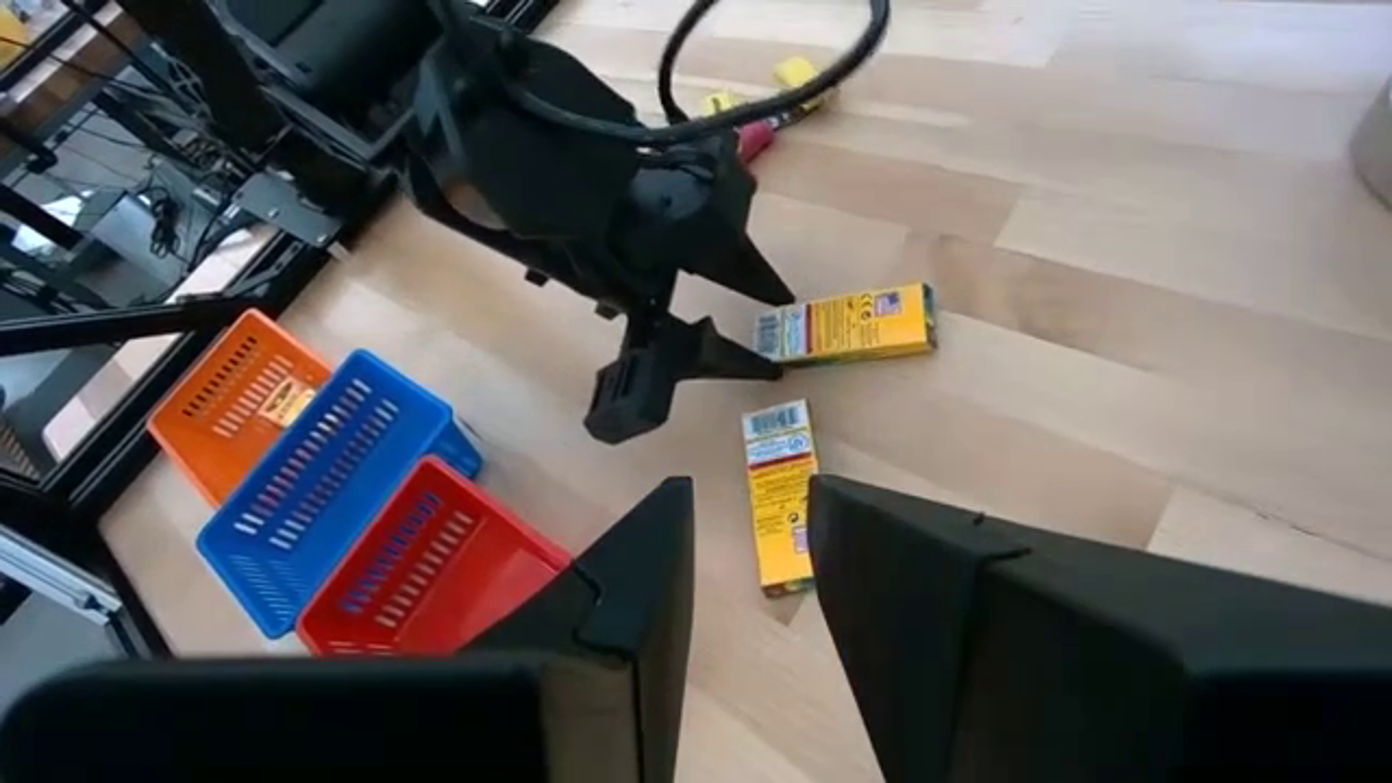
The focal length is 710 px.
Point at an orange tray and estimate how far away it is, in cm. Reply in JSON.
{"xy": [220, 420], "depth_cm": 52.4}
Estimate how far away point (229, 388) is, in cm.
53.4
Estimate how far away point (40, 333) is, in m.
0.502
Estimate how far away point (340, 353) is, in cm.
56.6
